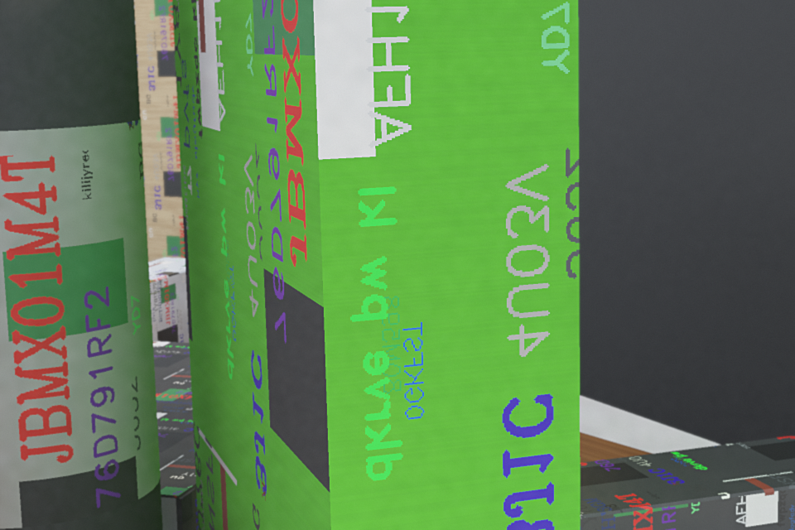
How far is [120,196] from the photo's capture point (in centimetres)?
39.9

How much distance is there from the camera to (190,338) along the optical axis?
0.448m

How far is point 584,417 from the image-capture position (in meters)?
0.639

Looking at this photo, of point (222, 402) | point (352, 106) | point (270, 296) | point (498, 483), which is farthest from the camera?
point (222, 402)

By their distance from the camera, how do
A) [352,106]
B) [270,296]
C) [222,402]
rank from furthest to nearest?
1. [222,402]
2. [270,296]
3. [352,106]

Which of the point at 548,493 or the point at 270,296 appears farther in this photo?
the point at 270,296

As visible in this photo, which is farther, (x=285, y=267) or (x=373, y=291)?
(x=285, y=267)

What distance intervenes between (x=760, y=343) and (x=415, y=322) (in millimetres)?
675

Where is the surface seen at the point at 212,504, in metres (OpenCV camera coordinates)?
(-0.057, 0.074, 0.433)

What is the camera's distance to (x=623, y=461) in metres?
0.439

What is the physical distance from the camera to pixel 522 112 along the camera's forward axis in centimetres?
29.6

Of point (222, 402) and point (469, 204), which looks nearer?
point (469, 204)

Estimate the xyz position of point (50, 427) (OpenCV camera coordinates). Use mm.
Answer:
(-96, 45, 390)

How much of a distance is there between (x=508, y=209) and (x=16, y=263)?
0.151m

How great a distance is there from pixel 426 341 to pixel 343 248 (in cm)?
2.7

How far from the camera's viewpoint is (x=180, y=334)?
79.1 cm

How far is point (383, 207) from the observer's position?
11.40 inches

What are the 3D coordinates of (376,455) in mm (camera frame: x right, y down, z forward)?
(-4, 40, 297)

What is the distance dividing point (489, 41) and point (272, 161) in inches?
2.42

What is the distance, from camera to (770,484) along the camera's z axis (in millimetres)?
414

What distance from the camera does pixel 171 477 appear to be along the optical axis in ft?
1.571

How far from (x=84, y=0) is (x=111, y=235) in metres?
0.065

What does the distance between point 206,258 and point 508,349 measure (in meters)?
0.136
